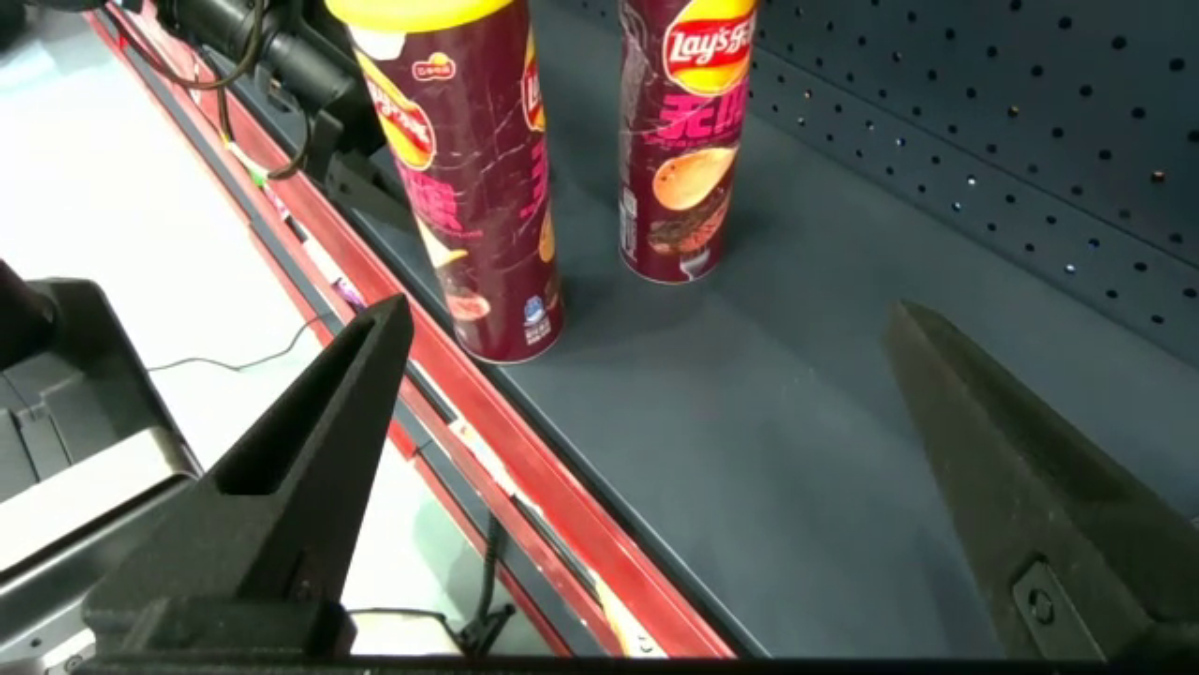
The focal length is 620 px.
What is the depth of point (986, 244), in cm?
38.3
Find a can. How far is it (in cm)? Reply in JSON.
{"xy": [446, 55], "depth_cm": 19.0}
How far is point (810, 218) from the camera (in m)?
0.391
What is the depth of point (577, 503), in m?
0.303
